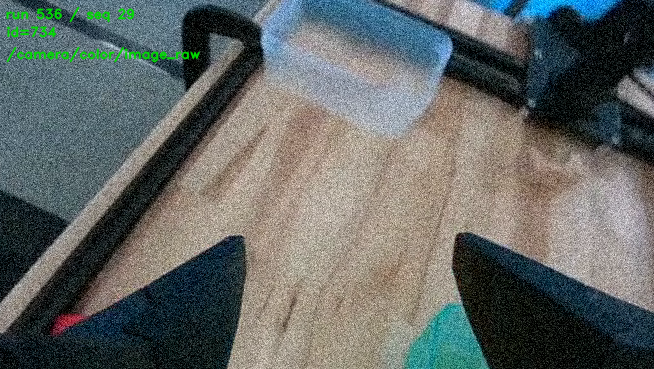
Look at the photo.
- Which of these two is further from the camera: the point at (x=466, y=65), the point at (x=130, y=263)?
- It's the point at (x=466, y=65).
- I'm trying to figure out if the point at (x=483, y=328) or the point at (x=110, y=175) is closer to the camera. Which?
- That would be the point at (x=483, y=328).
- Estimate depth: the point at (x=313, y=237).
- 37.6 centimetres.
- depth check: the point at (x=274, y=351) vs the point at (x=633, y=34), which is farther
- Farther: the point at (x=633, y=34)
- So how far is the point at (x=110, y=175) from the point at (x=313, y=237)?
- Just about 112.2 centimetres.
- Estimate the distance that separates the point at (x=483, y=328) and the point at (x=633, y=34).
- 46.7 centimetres
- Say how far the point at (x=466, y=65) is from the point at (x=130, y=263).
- roughly 44.8 centimetres
